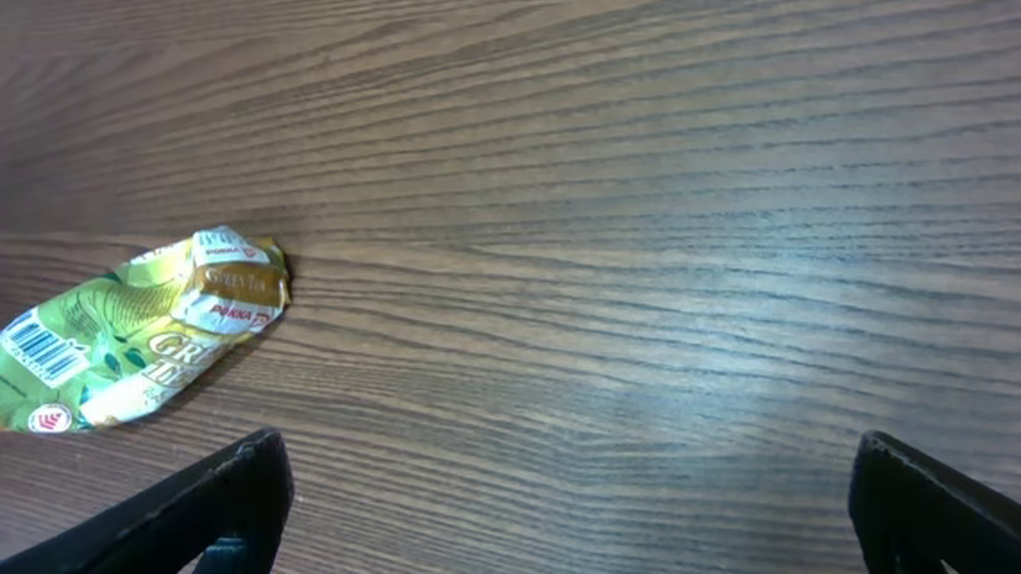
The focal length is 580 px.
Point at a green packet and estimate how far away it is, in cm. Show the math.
Position in the image: (113, 344)
Endpoints: (109, 272), (169, 398)
Size in the image = sqrt((169 - 109)**2 + (398 - 272)**2) = 140 px
Actual size ~ 6.3 cm
Depth = focal length * actual size / size in the image = 580 * 6.3 / 140 = 26.1 cm
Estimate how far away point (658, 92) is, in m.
0.251
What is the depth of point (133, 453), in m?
0.290
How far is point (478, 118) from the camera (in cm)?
27.5
